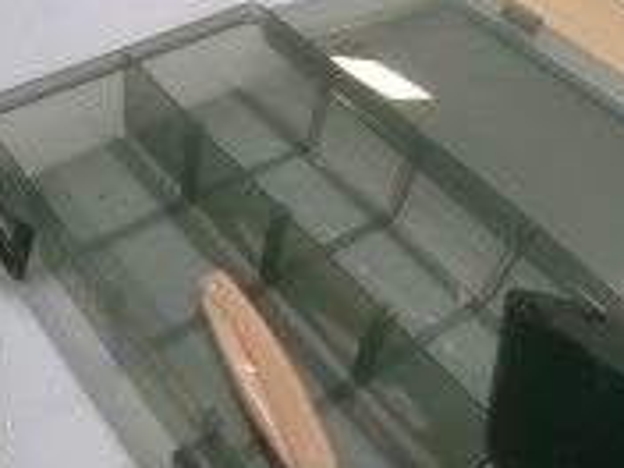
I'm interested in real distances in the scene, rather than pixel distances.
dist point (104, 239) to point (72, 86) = 5.9 centimetres.
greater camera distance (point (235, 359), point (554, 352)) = Point (235, 359).
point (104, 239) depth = 27.9 centimetres.
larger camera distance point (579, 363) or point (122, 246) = Point (122, 246).
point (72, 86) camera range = 28.1 centimetres.
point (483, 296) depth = 29.0 centimetres.
